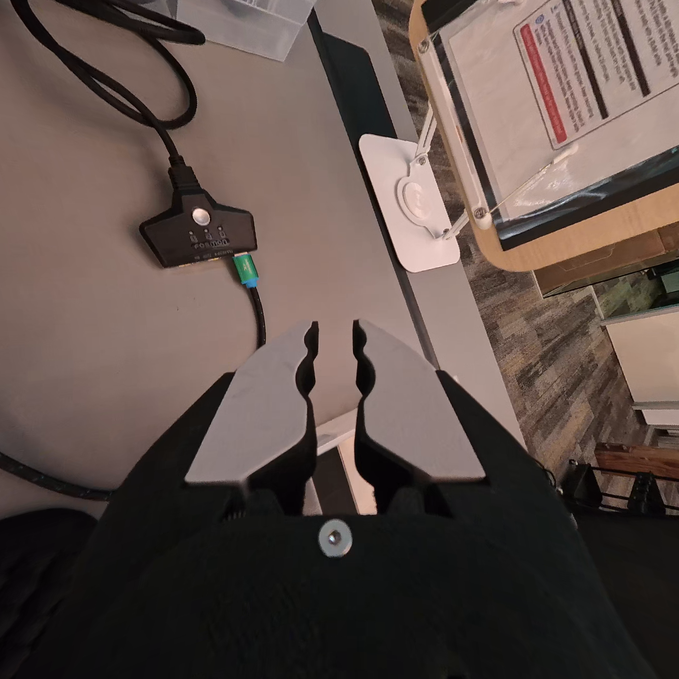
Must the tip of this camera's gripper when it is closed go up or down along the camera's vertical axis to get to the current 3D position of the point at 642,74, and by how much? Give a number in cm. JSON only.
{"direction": "up", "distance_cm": 21.6}

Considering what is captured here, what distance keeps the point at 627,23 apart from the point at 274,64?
36.6 cm

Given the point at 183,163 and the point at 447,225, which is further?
the point at 447,225

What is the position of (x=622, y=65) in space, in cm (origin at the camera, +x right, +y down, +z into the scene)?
(24.3, -23.6, 24.5)

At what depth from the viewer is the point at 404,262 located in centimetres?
43.3

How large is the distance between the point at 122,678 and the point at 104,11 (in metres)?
0.356

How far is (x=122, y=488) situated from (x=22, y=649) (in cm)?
22.7

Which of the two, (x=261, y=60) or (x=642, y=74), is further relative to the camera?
(x=261, y=60)

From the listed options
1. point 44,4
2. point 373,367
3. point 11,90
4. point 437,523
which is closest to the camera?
point 437,523

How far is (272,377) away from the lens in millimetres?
93

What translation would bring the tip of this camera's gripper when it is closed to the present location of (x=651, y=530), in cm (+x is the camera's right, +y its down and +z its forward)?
(58.8, 36.5, 39.0)

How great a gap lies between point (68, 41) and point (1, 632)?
0.444 meters

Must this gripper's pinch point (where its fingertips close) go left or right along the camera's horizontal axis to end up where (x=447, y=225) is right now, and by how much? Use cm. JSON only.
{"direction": "right", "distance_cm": 19.4}

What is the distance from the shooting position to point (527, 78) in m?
0.279

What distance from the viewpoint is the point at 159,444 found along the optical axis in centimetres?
7.2

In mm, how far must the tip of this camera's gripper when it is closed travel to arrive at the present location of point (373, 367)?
53

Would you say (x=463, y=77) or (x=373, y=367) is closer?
(x=373, y=367)

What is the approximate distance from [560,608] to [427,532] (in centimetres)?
2.0

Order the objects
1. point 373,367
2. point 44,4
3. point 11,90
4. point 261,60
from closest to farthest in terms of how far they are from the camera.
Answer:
point 373,367 < point 11,90 < point 44,4 < point 261,60

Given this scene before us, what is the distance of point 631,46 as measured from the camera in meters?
0.240

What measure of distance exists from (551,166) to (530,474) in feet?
1.114

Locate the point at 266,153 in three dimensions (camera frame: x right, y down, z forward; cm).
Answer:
(-8.8, -22.3, 34.2)

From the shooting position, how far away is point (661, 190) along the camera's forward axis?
247 mm

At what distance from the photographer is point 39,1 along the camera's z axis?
0.247m

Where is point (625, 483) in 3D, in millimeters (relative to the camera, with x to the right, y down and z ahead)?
(2494, 1257, 2485)

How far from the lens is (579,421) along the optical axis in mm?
2292

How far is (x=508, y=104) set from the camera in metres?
0.290
